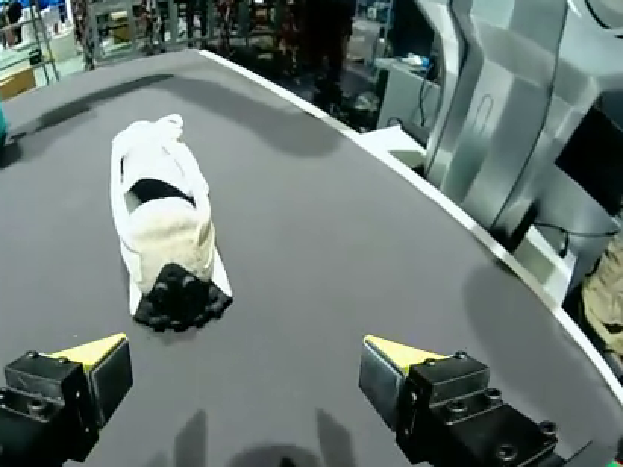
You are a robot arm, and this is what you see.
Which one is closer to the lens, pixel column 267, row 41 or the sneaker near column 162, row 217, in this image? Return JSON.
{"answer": "sneaker near column 162, row 217"}
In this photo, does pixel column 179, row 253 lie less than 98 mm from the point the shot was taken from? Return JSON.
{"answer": false}
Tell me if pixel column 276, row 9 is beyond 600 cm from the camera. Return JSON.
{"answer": false}
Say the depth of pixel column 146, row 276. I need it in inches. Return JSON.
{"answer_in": 8.0}
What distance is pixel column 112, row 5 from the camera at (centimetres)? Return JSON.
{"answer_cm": 147.0}
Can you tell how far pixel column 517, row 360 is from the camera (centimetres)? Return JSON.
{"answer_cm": 27.6}
